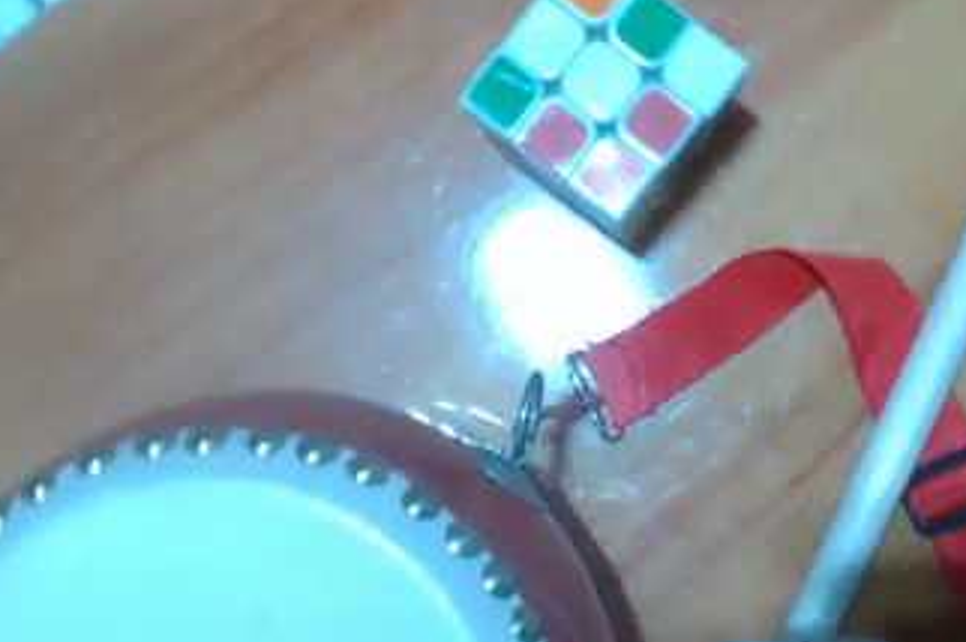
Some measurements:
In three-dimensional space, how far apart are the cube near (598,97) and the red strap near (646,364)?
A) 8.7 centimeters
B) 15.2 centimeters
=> A) 8.7 centimeters
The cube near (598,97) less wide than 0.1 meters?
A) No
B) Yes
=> B) Yes
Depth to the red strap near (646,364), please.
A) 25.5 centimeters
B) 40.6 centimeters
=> B) 40.6 centimeters
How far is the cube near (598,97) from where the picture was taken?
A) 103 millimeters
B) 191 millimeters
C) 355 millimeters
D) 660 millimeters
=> C) 355 millimeters
